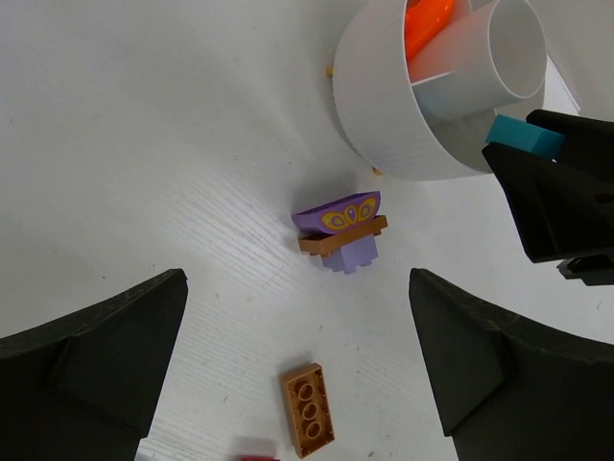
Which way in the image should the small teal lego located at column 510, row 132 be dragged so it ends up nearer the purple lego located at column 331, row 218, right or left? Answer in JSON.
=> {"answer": "left"}
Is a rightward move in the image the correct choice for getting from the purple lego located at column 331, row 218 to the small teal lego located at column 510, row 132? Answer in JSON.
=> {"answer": "yes"}
